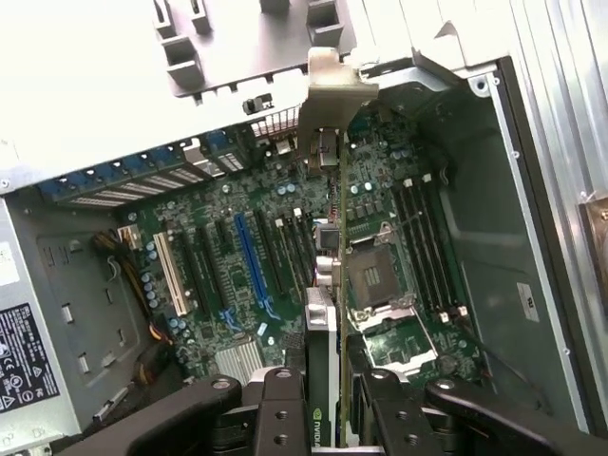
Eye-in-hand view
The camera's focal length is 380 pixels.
Length of the straight line joining the CPU socket near <371, 275> and the motherboard near <199, 209>, in millimeters?
191
Which sits further from the lens, the CPU socket near <371, 275> or the spot at pixel <56, 218>?
CPU socket near <371, 275>
Range to the spot at pixel <235, 424>, in millimeters?
96
What depth would a depth sensor at the camera report for the motherboard near <199, 209>, in millimeters?
385
Which one is farther, camera-wise: the spot at pixel <284, 241> or the spot at pixel <547, 328>?
spot at pixel <284, 241>
